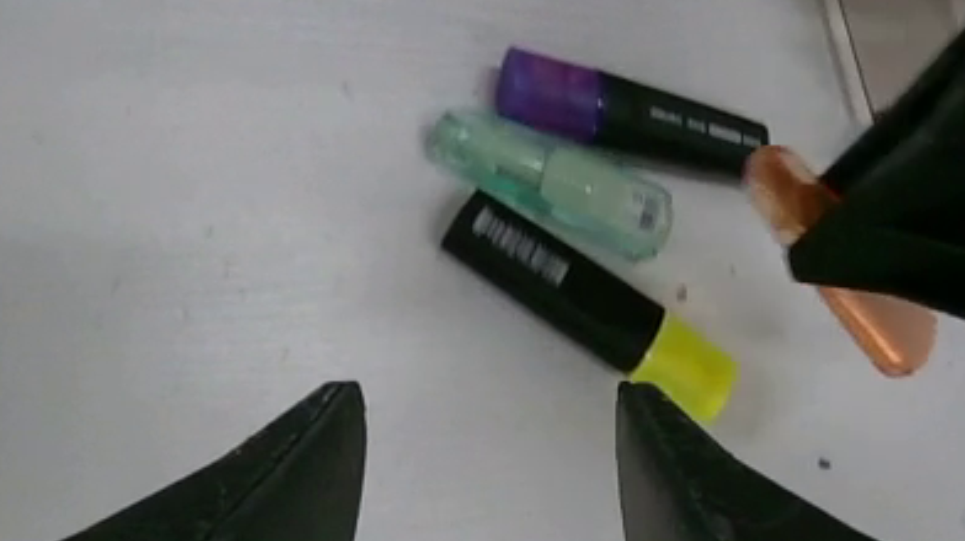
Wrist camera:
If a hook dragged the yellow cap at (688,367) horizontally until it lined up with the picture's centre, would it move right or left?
Left
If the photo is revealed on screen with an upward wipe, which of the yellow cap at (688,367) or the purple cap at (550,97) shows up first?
The yellow cap
